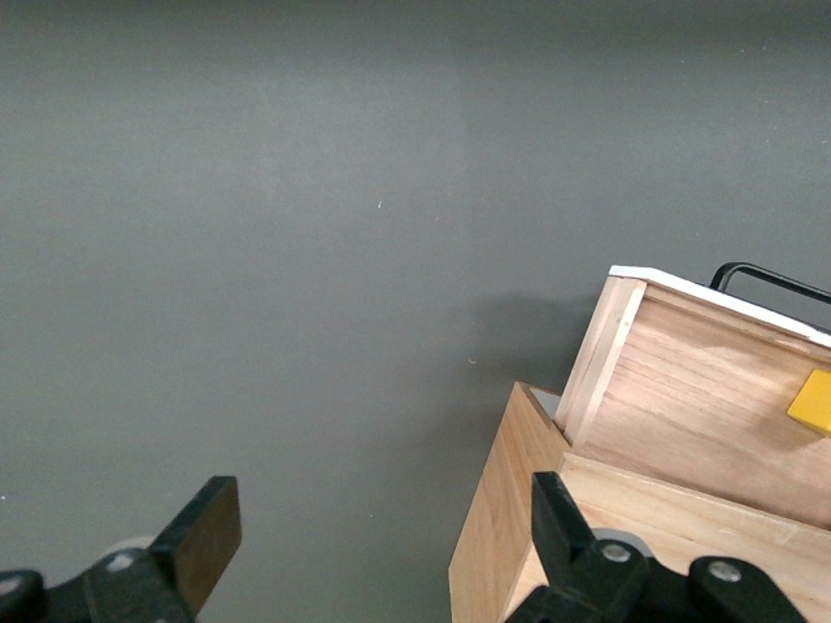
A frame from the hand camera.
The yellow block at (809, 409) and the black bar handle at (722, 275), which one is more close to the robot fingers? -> The black bar handle
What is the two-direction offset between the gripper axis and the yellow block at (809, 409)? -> 34.6 cm to the right, 4.1 cm down
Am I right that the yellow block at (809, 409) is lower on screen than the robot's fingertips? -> No
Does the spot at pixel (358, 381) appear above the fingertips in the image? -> Yes
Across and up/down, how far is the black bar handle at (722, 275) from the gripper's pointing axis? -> 25.9 cm to the right, 7.4 cm up
